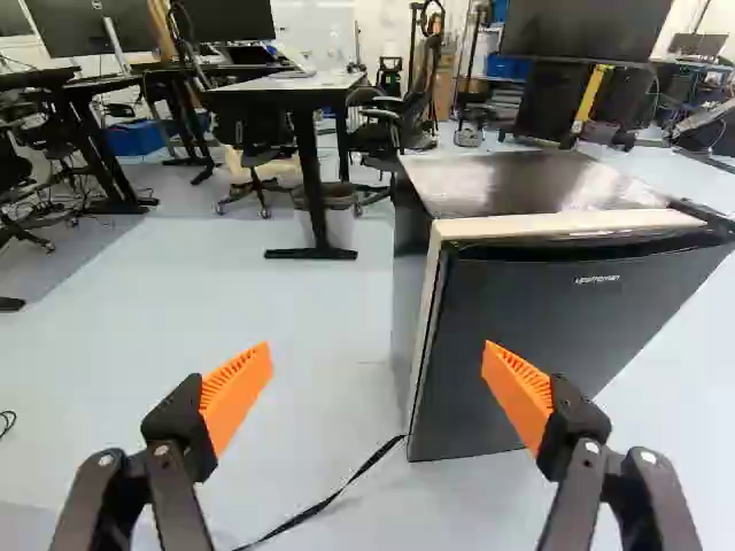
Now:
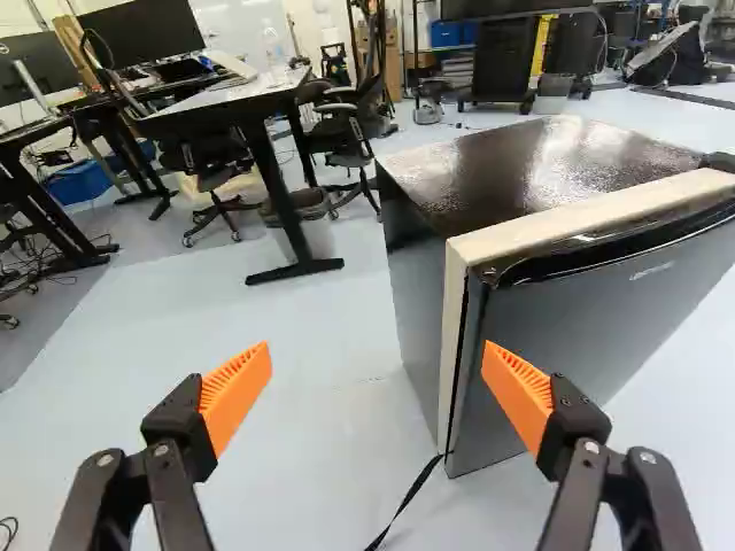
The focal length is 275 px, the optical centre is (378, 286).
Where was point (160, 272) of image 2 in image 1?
[189, 231]
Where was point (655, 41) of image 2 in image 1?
[706, 109]
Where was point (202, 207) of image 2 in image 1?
[241, 181]
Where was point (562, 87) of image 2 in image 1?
[604, 136]
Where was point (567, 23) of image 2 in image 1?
[621, 76]
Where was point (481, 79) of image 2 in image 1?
[525, 114]
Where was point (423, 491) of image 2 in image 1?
[378, 466]
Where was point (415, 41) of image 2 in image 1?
[469, 68]
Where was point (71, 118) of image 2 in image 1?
[142, 78]
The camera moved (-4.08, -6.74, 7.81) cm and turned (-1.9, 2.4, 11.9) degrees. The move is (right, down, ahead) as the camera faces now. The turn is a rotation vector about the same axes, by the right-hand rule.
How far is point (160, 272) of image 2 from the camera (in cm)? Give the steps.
Match in image 1: (189, 231)
Lens distortion: small
With the camera's turn undone = (189, 231) rotated by (1.9, -2.4, -11.9) degrees = (162, 263)
Parallax in y = 263 - 272 = -9 px, too small to triangulate
Depth: about 177.2 cm
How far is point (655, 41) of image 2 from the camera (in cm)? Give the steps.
Match in image 1: (706, 109)
Lens distortion: too large to triangulate
Depth: about 341.4 cm
